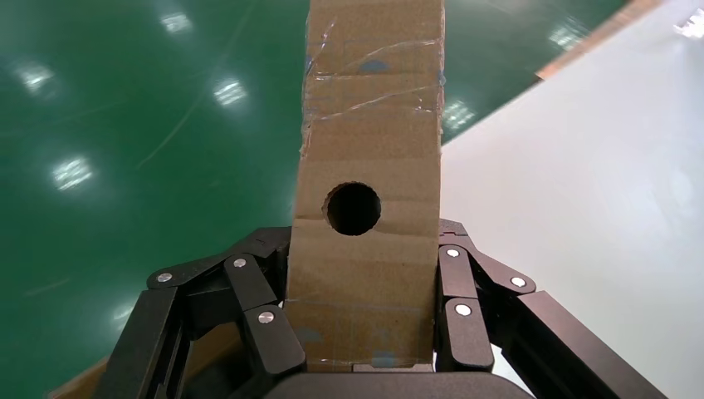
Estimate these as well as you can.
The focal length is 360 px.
Let me check the distance from the surface at (213, 266) to the surface at (273, 327). Answer: Best guess: 1.6 inches.
Let me check the distance from the surface at (468, 367) to the surface at (162, 301). Answer: Best guess: 3.2 inches.
Estimate depth: the surface at (468, 367). Answer: Roughly 3.1 inches.
By how much does the camera's distance to the surface at (213, 266) exceed its distance to the surface at (273, 327)? Answer: 1.1 inches, approximately.
What's the distance to the surface at (283, 344) from the camera position? Answer: 3.2 inches.
How far into the scene is the surface at (162, 301), counting from the camera? Answer: I'd estimate 3.9 inches.
